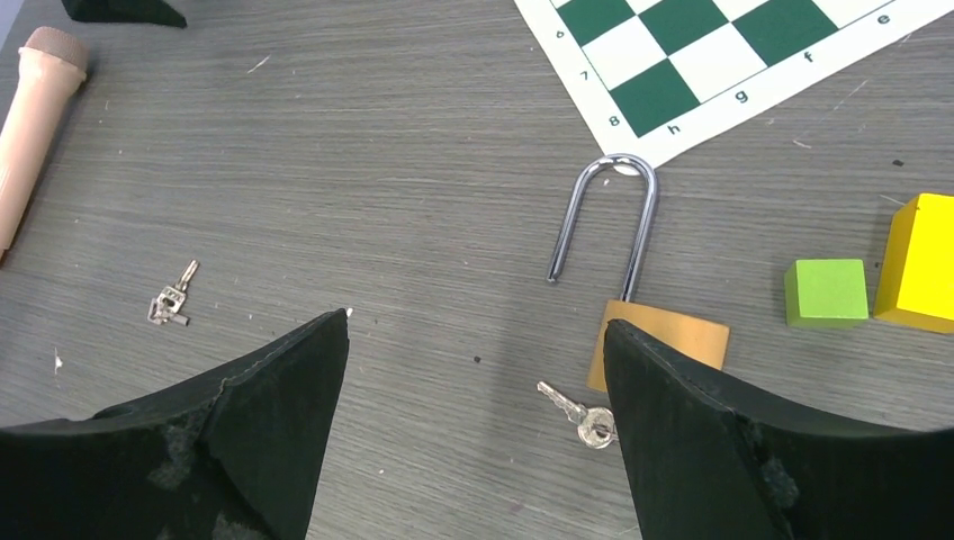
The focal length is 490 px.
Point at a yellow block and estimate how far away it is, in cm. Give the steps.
Location: (916, 287)
Edges: (914, 199), (914, 326)
Size in the image = 326 − 199 = 127 px
Actual size ≈ 5.2 cm
Depth = focal length × actual size ÷ size in the image = 490 × 5.2 ÷ 127 = 20.1 cm
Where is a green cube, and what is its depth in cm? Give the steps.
Location: (826, 291)
Edges: (825, 260), (827, 327)
Size in the image = √((827 − 825)² + (327 − 260)²) = 67 px
Actual size ≈ 2.8 cm
Depth = focal length × actual size ÷ size in the image = 490 × 2.8 ÷ 67 = 20.5 cm
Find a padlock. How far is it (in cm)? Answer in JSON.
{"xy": [696, 336], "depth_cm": 22.0}
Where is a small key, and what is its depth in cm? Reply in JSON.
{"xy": [594, 421], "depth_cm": 23.9}
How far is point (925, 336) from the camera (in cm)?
20.4
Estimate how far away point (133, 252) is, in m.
0.394
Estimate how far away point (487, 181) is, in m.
0.297
